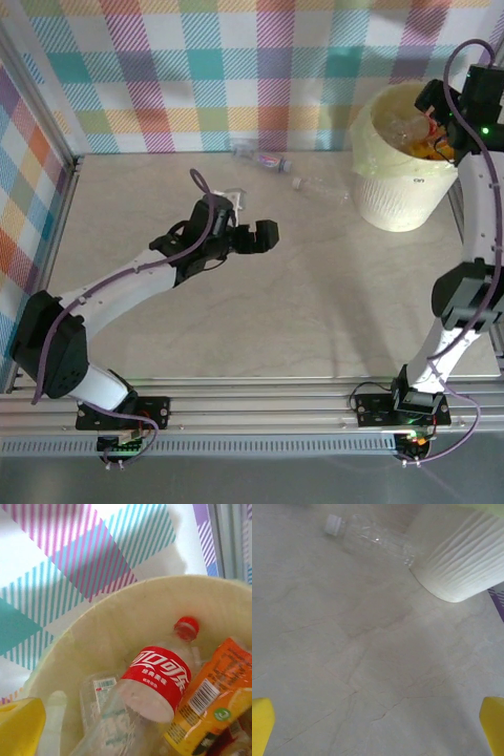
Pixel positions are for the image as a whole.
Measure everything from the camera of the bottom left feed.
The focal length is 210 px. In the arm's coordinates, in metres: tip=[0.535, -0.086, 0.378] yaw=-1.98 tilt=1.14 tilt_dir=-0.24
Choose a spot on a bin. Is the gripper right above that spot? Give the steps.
Bin: at (137, 600)
Where the gripper would land: (203, 750)
Gap right in the picture: about -0.044 m
Gap up in the picture: about 0.156 m
Picture right, in the arm's axes = (cos(yaw), sin(yaw)) = (cos(-1.98), sin(-1.98)) = (-0.398, -0.917)
Picture up, in the arm's axes = (-sin(yaw), cos(yaw)) = (0.917, -0.398)
Move = gap right * picture right + gap up * picture up = -0.044 * (-0.398, -0.917) + 0.156 * (0.917, -0.398) = (0.161, -0.022) m
New position = tip + move = (0.535, -0.086) + (0.161, -0.022) = (0.696, -0.108) m
Length of the move = sqrt(0.161^2 + (-0.022)^2) = 0.162 m
Lined up (within 0.02 m)? 0.162 >= 0.02, so no
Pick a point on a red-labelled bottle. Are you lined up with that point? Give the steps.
Red-labelled bottle: at (159, 678)
Where the gripper would land: (203, 750)
Gap right in the picture: about -0.021 m
Gap up in the picture: about 0.052 m
Picture right, in the arm's axes = (cos(yaw), sin(yaw)) = (cos(-1.98), sin(-1.98)) = (-0.398, -0.917)
Picture up, in the arm's axes = (-sin(yaw), cos(yaw)) = (0.917, -0.398)
Move = gap right * picture right + gap up * picture up = -0.021 * (-0.398, -0.917) + 0.052 * (0.917, -0.398) = (0.056, -0.001) m
New position = tip + move = (0.535, -0.086) + (0.056, -0.001) = (0.591, -0.087) m
Length of the move = sqrt(0.056^2 + (-0.001)^2) = 0.056 m
Lined up (within 0.02 m)? 0.056 >= 0.02, so no
